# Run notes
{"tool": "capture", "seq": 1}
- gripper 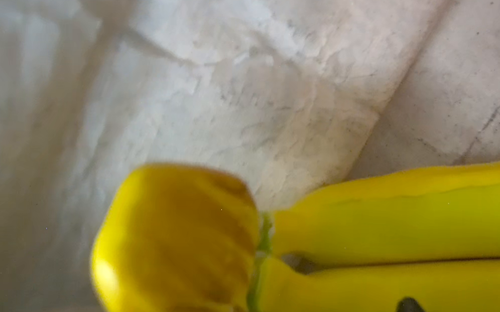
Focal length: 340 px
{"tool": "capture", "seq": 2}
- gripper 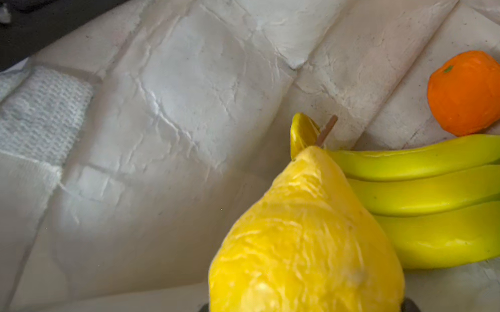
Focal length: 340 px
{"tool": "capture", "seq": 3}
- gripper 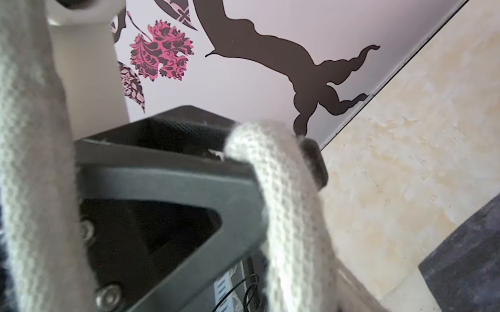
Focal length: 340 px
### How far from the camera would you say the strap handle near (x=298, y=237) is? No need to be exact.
The camera is 7 cm from the strap handle near (x=298, y=237).

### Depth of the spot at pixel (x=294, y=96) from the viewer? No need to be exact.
Close to 57 cm.

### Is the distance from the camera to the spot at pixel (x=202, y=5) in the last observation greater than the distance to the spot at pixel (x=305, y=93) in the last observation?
Nope.

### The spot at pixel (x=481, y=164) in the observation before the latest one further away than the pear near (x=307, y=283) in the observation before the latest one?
Yep.

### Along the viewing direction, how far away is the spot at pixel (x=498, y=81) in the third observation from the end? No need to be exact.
12 cm, roughly.

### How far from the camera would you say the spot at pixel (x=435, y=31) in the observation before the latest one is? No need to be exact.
Roughly 30 cm from the viewpoint.

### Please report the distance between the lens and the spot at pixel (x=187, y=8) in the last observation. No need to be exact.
Around 47 cm.

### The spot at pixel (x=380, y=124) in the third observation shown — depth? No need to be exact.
It's 47 cm away.

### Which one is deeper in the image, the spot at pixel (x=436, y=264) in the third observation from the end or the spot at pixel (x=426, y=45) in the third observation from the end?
The spot at pixel (x=426, y=45) in the third observation from the end, by depth.

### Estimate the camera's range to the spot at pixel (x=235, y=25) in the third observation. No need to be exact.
Close to 49 cm.

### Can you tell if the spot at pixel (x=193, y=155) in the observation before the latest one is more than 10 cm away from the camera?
Yep.

